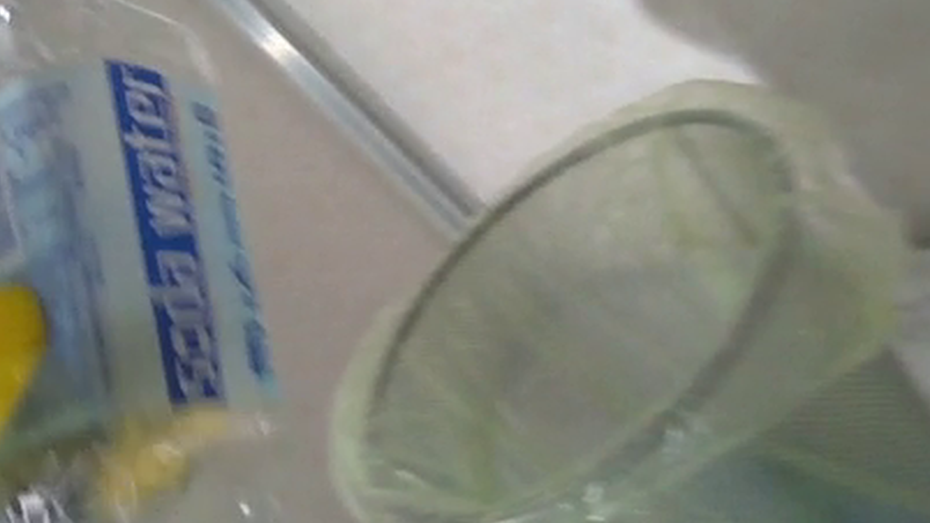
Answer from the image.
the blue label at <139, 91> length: 7.3 centimetres
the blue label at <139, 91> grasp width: 1.2 centimetres
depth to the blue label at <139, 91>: 19.3 centimetres
